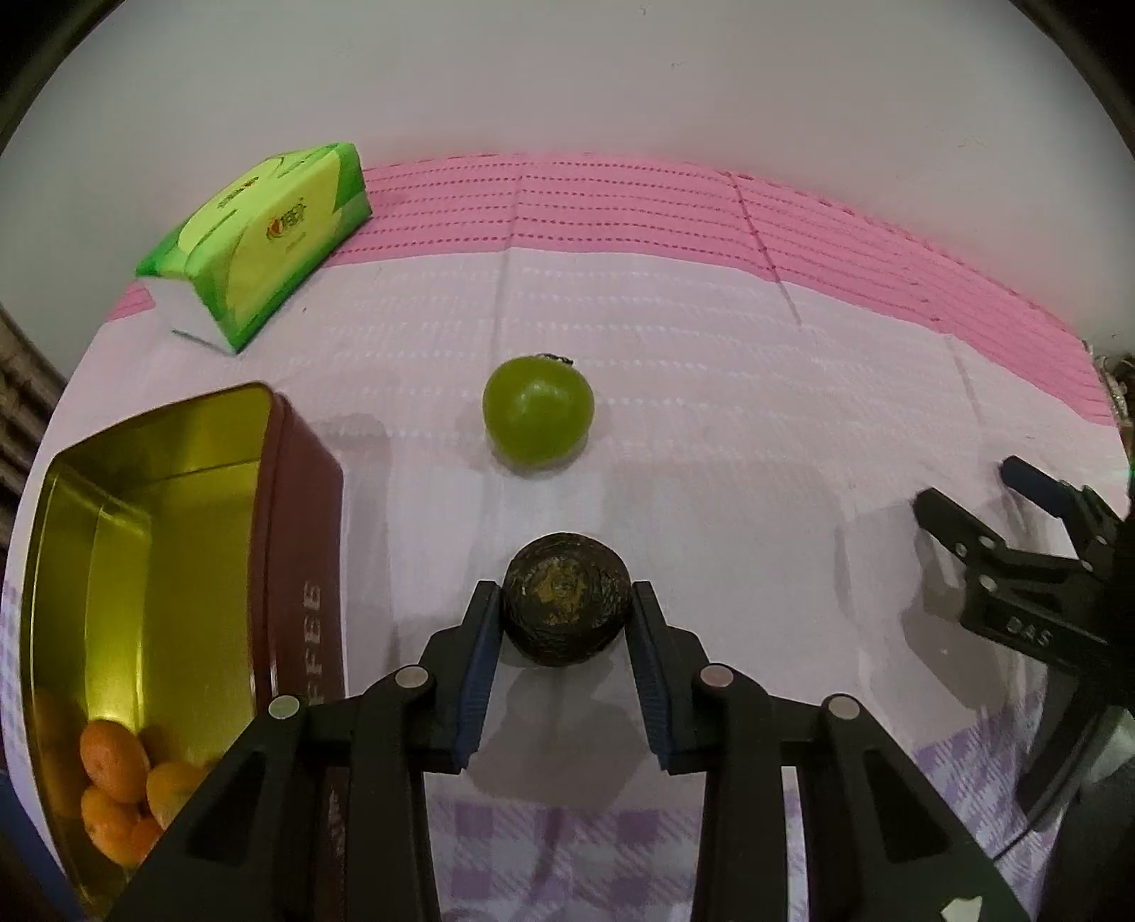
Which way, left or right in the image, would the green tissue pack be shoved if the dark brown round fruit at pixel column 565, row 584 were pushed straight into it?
left

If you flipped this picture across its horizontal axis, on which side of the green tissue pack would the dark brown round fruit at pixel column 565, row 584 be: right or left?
right

